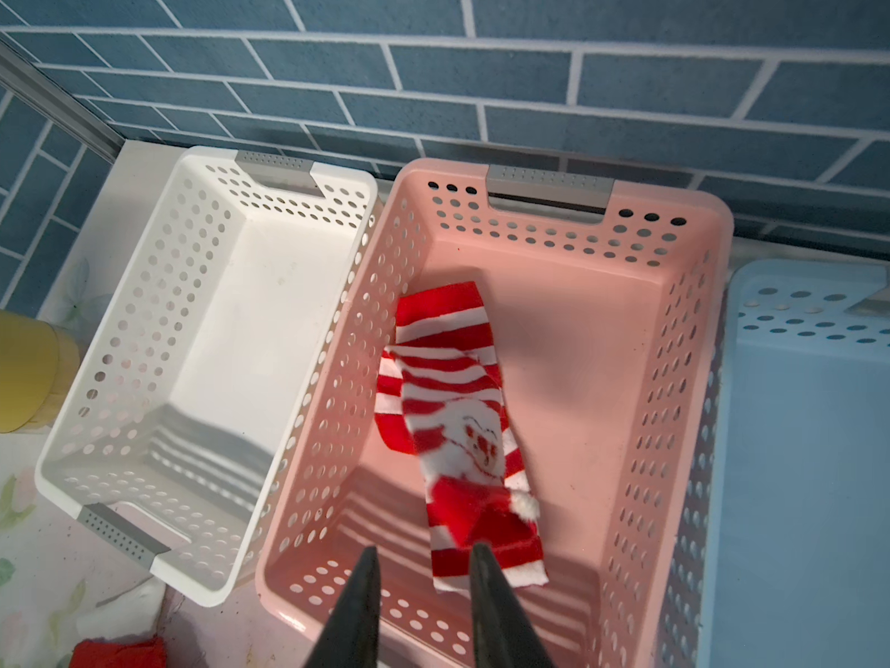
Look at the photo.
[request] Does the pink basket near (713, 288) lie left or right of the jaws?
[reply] Right.
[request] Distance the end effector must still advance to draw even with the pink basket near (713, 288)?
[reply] About 14.3 cm.
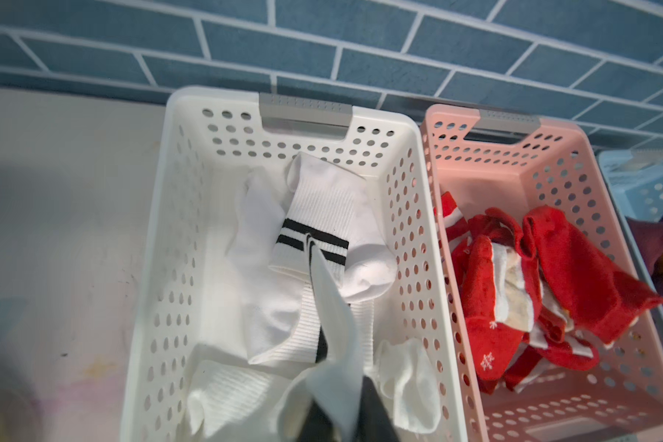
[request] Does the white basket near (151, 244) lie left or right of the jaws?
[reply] Left.
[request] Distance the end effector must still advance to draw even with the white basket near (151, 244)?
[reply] About 7.9 cm.
